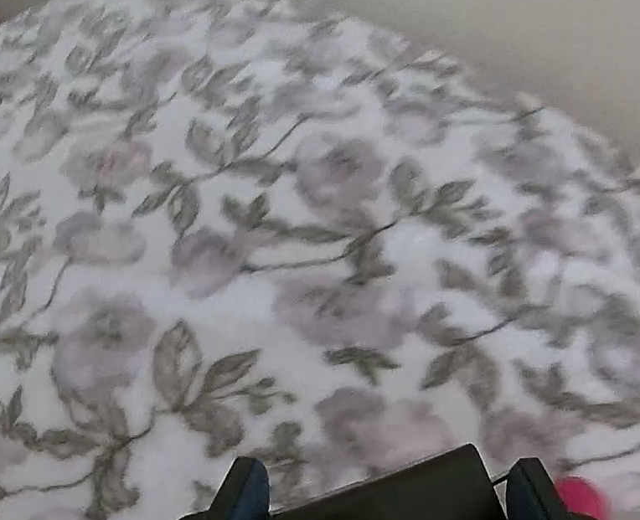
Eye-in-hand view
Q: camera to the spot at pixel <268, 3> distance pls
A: 0.501 m
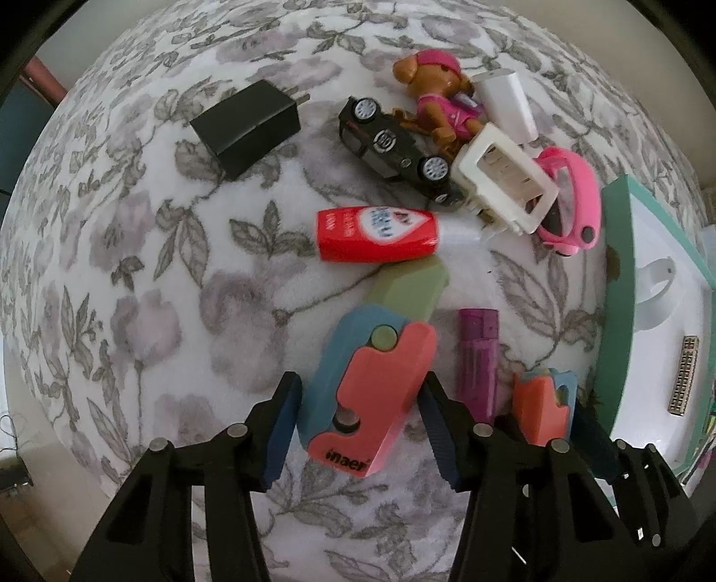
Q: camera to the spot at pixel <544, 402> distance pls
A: 0.099 m
